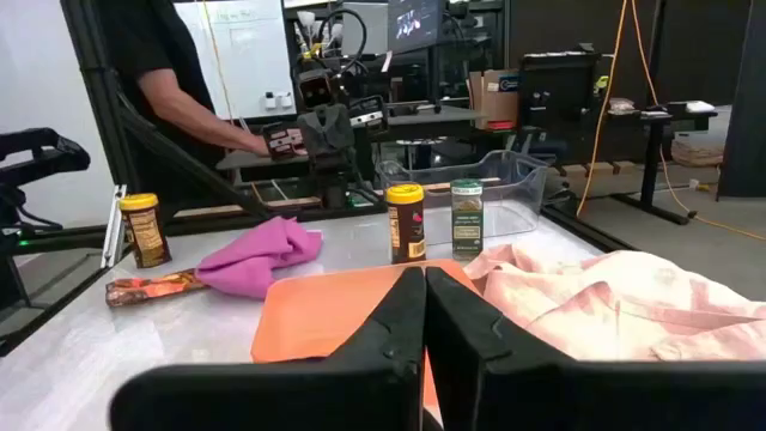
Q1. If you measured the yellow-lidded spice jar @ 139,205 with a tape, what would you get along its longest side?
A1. 11 centimeters

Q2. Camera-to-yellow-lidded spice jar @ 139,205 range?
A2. 57 centimeters

